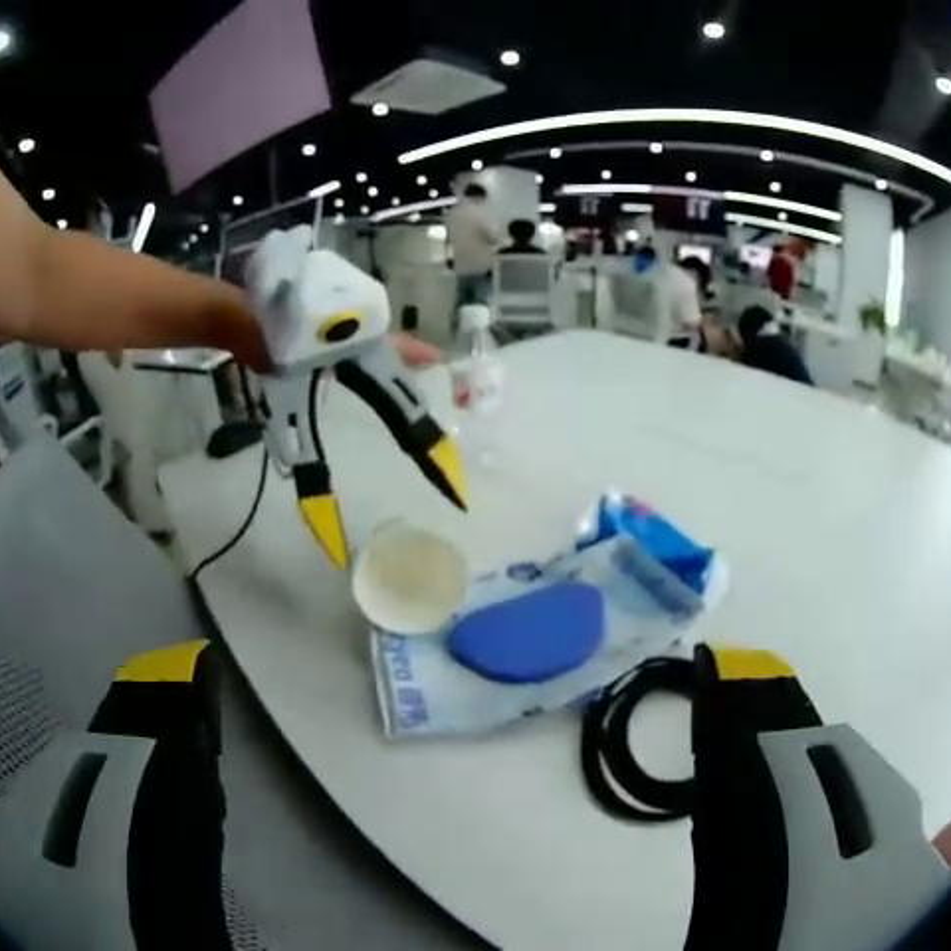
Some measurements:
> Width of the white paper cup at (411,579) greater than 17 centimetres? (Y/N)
N.
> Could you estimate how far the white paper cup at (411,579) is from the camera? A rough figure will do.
26 centimetres.
